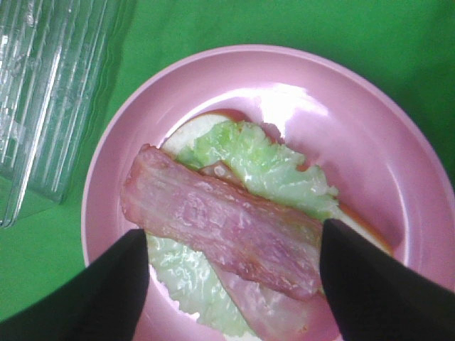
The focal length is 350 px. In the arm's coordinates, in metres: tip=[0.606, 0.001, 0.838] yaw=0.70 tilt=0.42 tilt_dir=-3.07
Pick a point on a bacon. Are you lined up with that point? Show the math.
Bacon: pixel (263, 241)
Where the gripper would land: (271, 201)
Gap right in the image ≈ -0.003 m
Gap up in the image ≈ -0.021 m
Image right, in the arm's axes = (cos(yaw), sin(yaw)) = (cos(0.70), sin(0.70)) = (0.765, 0.644)
Image up, in the arm's axes = (-sin(yaw), cos(yaw)) = (-0.644, 0.765)
Move = gap right × image right + gap up × image up = -0.003 × (0.765, 0.644) + (-0.021) × (-0.644, 0.765) = (0.011, -0.018) m
New position = tip + move = (0.606, 0.001) + (0.011, -0.018) = (0.617, -0.017) m
Length of the move = √(0.011² + (-0.018)²) = 0.021 m
Lined up (within 0.02 m)? 0.021 ≥ 0.02, so no
